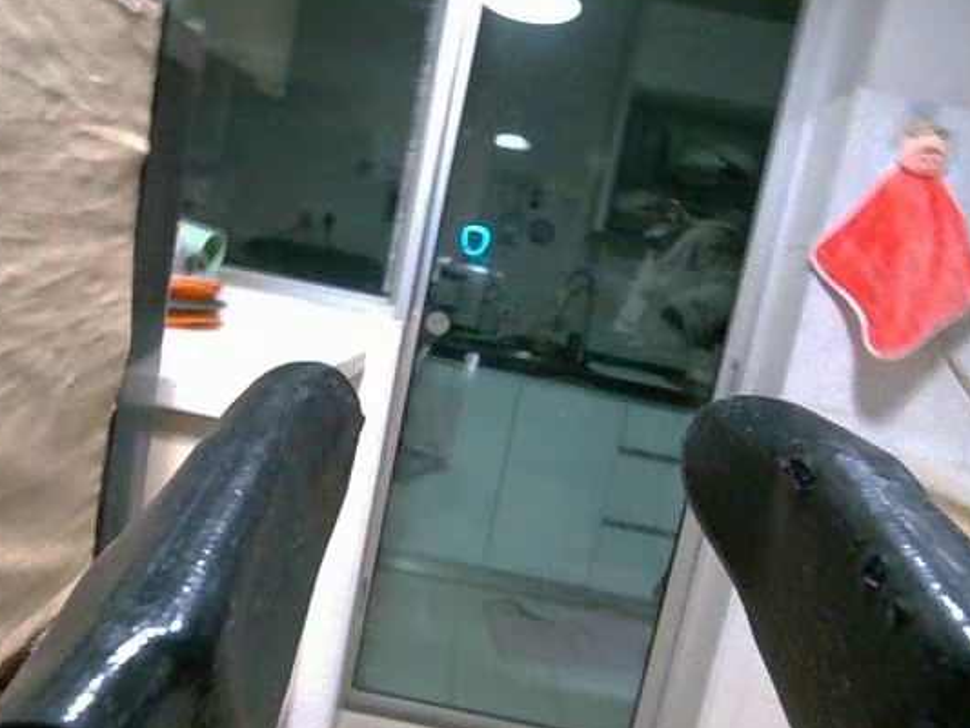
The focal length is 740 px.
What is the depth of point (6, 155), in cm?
36.3
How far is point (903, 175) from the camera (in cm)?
101.5
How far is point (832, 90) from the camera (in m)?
1.087
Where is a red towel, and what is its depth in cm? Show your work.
Pixel: (896, 257)
Opposite edges: (862, 198), (948, 325)
Size in the image = √((948 - 862)² + (325 - 198)²) = 153 px
Physical size ≈ 20.8 cm
Depth = focal length × physical size / size in the image = 740 × 20.8 / 153 = 100.6 cm
